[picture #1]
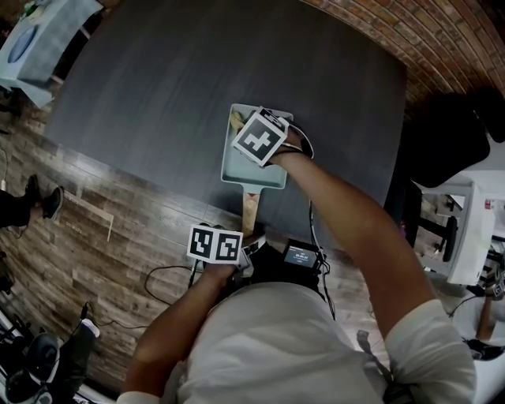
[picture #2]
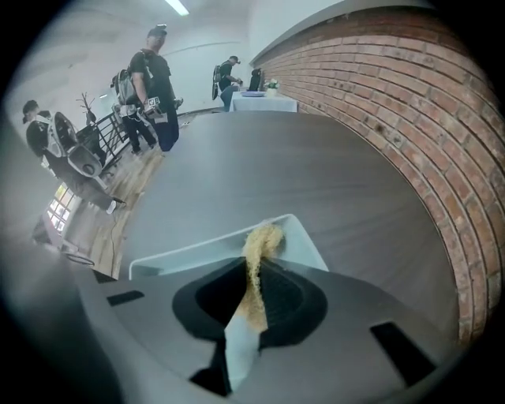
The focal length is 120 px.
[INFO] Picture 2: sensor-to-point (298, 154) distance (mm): 273
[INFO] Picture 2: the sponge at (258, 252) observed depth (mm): 107
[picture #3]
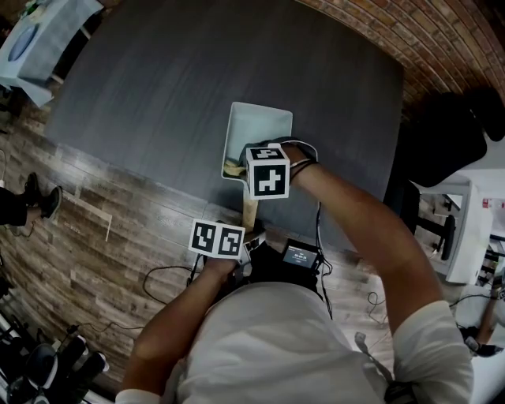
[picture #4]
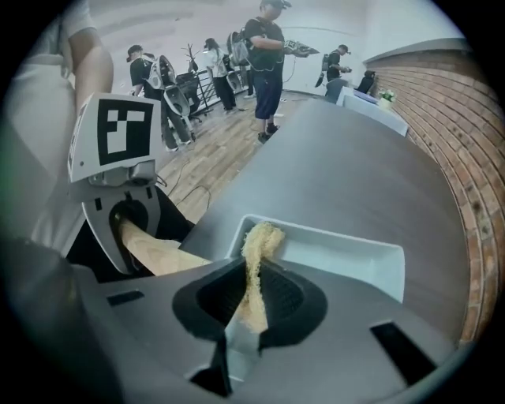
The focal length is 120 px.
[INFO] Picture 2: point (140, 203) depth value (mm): 186
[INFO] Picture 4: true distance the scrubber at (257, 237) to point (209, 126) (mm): 2435
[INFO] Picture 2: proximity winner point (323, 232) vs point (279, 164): point (323, 232)
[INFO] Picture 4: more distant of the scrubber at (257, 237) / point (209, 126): point (209, 126)
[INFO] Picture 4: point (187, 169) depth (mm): 1344
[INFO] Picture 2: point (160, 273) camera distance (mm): 120
